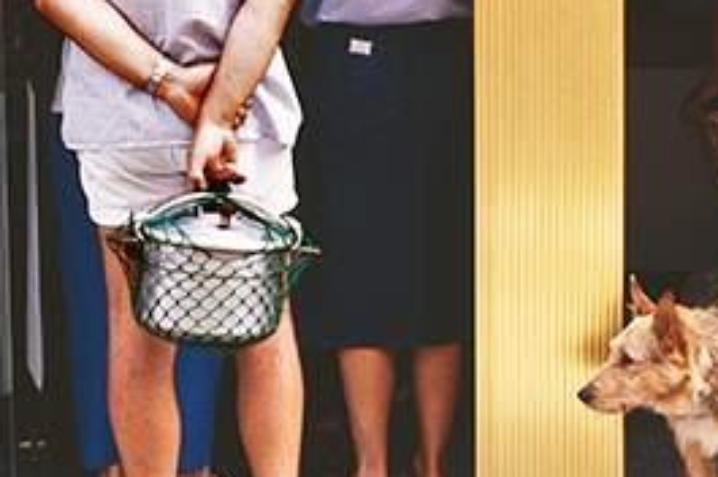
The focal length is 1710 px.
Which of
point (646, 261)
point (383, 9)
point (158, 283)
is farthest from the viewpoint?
point (646, 261)

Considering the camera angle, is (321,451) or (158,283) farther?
(321,451)

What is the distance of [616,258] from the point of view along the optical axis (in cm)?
395

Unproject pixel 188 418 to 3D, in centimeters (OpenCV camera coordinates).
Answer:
(-43, 46, 444)

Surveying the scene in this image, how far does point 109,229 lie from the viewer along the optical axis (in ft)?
12.6

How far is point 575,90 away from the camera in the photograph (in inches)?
153

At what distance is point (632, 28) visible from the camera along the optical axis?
6.57 m

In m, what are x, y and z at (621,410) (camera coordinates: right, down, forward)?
(0.60, 0.40, 3.91)

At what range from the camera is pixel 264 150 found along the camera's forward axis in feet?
12.5

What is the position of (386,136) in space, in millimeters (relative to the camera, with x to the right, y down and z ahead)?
(67, -252, 4245)

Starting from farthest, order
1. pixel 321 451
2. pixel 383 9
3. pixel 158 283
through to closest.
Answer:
pixel 321 451
pixel 383 9
pixel 158 283

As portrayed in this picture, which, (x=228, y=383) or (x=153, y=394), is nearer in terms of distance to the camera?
(x=153, y=394)

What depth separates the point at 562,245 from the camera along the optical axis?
3954mm

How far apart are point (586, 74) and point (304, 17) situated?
77 centimetres

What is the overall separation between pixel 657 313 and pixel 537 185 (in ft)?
1.33

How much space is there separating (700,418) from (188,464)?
51.2 inches

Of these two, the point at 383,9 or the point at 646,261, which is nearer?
the point at 383,9

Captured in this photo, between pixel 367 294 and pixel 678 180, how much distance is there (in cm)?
282

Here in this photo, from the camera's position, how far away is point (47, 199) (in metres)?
4.76

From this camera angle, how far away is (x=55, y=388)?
512 cm

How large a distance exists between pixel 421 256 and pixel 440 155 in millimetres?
259

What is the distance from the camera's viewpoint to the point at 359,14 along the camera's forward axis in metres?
4.15

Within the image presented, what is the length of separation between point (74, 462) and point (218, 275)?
1852 mm
